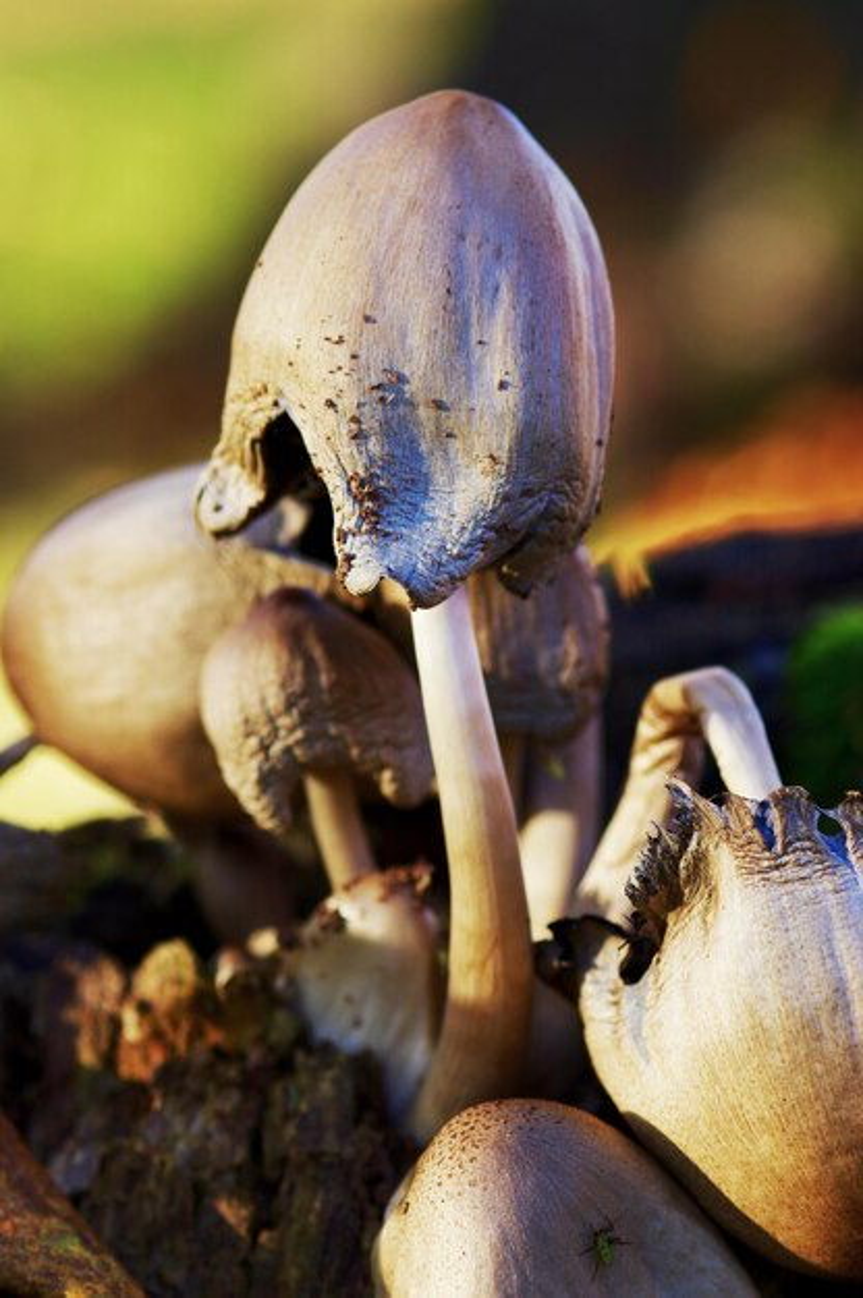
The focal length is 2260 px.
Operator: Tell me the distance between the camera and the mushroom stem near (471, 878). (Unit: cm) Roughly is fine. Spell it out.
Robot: Nineteen centimetres.
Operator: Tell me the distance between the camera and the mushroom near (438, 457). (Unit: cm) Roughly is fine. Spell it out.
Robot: Seventeen centimetres.
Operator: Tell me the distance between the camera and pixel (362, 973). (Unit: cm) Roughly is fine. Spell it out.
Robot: Twenty centimetres.
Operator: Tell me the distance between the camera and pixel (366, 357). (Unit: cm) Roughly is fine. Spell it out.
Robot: Seventeen centimetres.
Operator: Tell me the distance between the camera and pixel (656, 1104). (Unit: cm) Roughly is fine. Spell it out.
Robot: Seventeen centimetres.
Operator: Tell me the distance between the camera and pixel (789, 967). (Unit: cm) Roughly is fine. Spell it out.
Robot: Sixteen centimetres.
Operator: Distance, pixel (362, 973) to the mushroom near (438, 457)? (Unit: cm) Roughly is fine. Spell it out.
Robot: Five centimetres.
